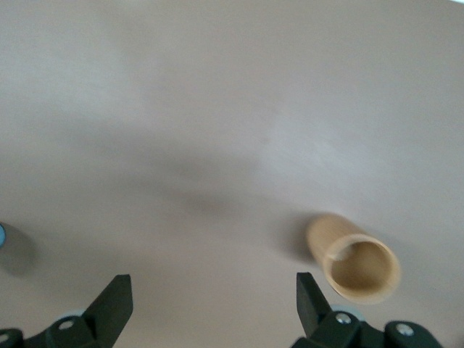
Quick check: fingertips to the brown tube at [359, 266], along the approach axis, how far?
21.5 centimeters.
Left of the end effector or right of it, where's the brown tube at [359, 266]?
Right.
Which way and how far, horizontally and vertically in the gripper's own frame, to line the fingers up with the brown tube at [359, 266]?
18.9 centimeters to the right / 9.4 centimeters down.
